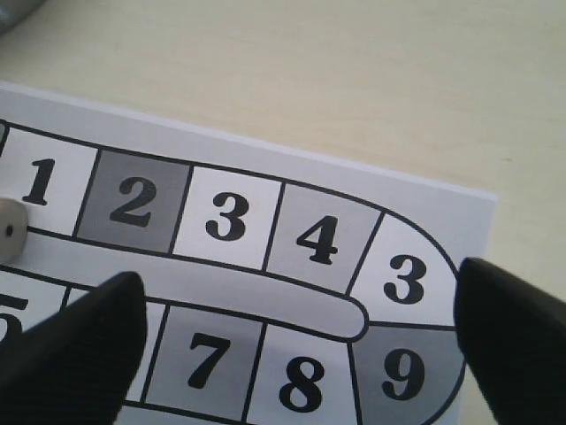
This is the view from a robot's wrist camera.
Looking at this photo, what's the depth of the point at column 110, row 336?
100mm

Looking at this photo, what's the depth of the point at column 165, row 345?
201mm

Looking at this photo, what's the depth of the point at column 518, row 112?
224mm

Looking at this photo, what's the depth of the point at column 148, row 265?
207mm

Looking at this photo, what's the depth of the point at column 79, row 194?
211mm

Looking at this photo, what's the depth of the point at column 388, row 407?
199mm

